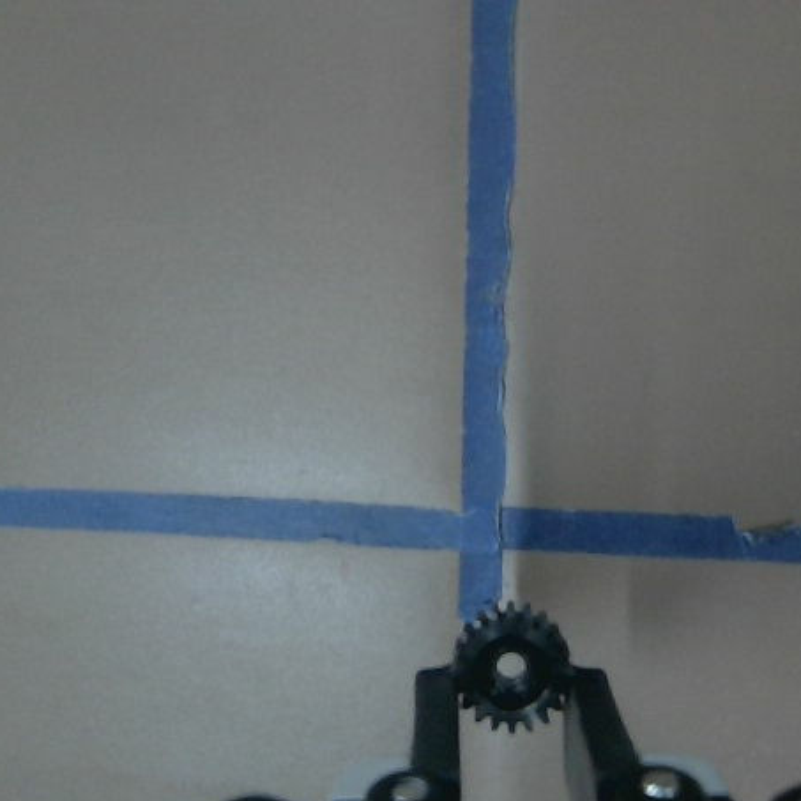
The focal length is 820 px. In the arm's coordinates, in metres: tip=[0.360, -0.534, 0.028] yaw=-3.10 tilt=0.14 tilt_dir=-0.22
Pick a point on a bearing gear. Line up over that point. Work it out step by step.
Bearing gear: at (504, 674)
Where the gripper would land: (509, 720)
Gap right in the image ≈ -0.002 m
Gap up in the image ≈ 0.009 m
Image right, in the arm's axes = (cos(yaw), sin(yaw)) = (cos(-3.10), sin(-3.10)) = (-0.999, -0.042)
Image up, in the arm's axes = (-sin(yaw), cos(yaw)) = (0.042, -0.999)
Move = gap right × image right + gap up × image up = -0.002 × (-0.999, -0.042) + 0.009 × (0.042, -0.999) = (0.002, -0.009) m
Target = tip + move = (0.360, -0.534) + (0.002, -0.009) = (0.362, -0.543) m
Distance to move = √(0.002² + (-0.009)²) = 0.009 m
Lined up before the move (within 0.02 m)? 0.009 < 0.02, so yes
